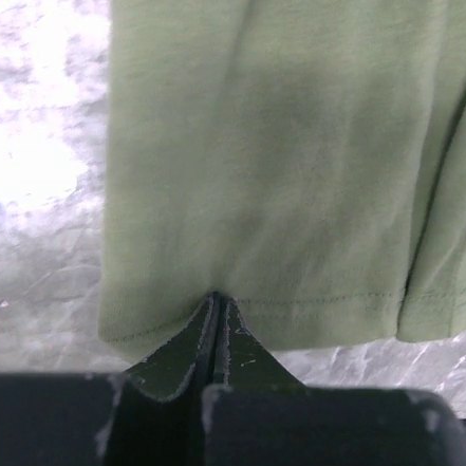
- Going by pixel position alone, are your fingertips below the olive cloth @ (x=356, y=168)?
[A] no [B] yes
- B
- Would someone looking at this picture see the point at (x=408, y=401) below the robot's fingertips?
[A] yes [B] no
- A
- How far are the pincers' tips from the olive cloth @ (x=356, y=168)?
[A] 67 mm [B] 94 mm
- A
